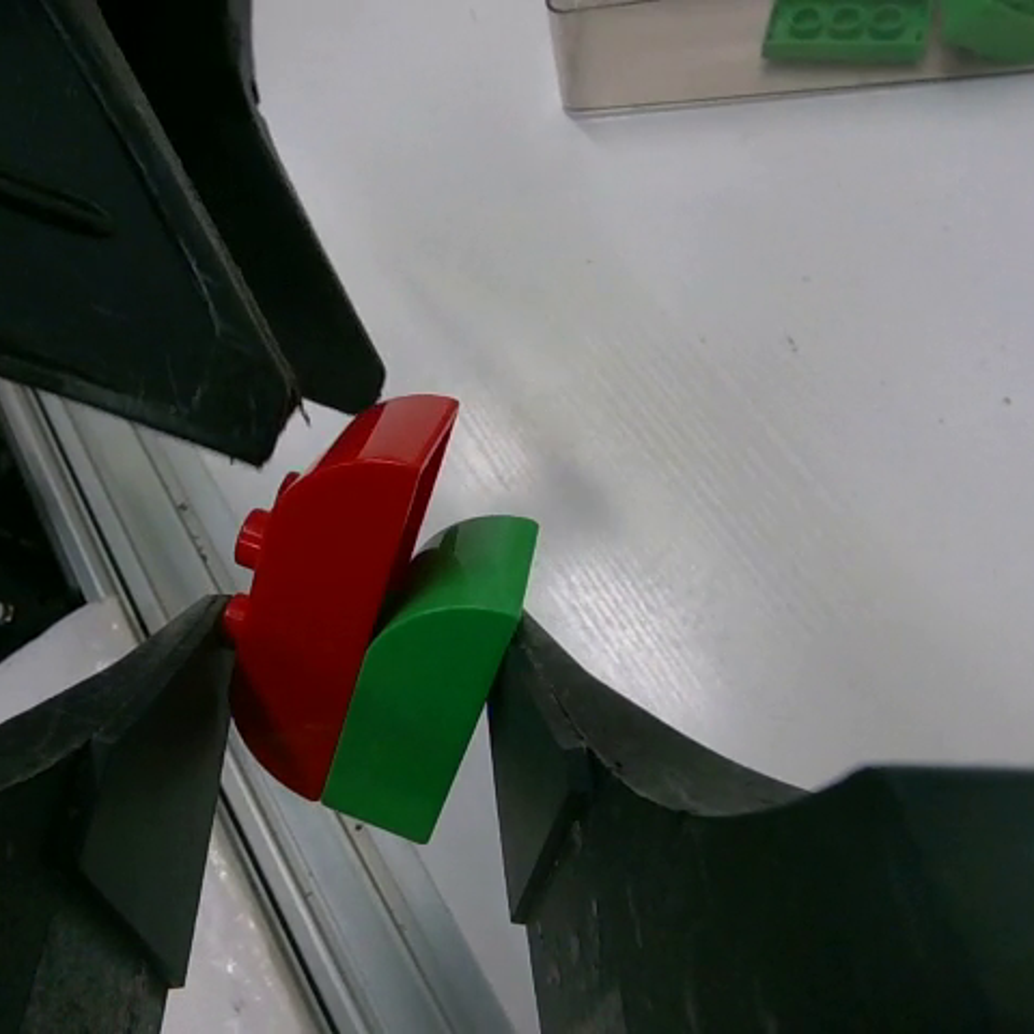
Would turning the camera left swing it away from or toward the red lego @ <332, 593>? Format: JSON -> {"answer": "toward"}
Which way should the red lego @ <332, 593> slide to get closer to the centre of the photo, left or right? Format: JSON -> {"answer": "right"}
